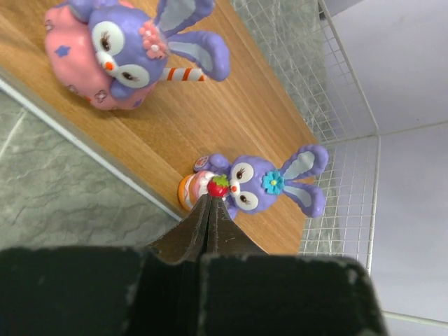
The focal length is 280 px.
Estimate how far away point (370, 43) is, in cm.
43.8
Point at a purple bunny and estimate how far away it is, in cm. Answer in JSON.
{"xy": [134, 43], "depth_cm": 10.6}
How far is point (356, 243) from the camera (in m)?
0.418
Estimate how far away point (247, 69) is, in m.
0.257
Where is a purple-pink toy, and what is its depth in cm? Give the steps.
Position in the image: (254, 182)
Edge pixels: (252, 156), (253, 214)
Size in the image = √((253 − 252)² + (214 − 156)²) = 58 px
Real size ≈ 3.4 cm
Distance from the camera = focal length × real size ÷ size in the image = 280 × 3.4 ÷ 58 = 16.4 cm
